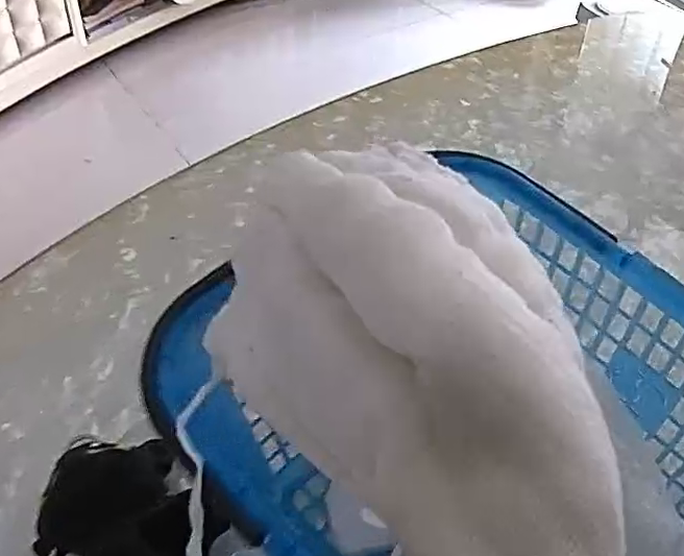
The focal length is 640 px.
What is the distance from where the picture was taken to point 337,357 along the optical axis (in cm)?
11.6

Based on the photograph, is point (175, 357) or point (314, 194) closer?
point (314, 194)

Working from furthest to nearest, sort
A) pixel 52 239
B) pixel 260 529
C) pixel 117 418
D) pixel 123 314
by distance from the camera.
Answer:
pixel 52 239 → pixel 123 314 → pixel 117 418 → pixel 260 529

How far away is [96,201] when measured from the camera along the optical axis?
1.12 meters

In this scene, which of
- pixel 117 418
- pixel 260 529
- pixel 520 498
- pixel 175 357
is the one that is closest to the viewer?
pixel 520 498

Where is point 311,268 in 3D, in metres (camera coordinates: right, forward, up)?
(-0.006, 0.127, 0.002)

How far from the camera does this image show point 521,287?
0.366ft

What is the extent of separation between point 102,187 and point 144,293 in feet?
2.71

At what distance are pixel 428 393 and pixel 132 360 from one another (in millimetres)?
311

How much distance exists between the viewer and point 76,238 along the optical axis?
1.478 ft

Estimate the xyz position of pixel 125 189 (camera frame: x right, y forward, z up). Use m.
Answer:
(-0.407, 1.135, 0.174)

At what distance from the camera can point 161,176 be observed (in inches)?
45.20

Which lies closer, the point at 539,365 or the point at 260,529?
the point at 539,365

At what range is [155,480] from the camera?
0.962 feet

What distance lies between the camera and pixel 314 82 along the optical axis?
132.0 centimetres

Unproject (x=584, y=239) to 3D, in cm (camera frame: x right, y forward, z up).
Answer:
(10.0, 25.3, 1.8)

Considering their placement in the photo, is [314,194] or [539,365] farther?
[314,194]

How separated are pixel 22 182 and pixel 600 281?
1.22 meters

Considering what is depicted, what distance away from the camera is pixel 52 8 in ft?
4.11

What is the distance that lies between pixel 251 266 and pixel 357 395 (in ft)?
0.14

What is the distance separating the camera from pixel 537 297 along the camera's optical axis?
111 millimetres

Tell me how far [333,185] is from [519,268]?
0.136ft

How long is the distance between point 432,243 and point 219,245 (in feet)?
1.10
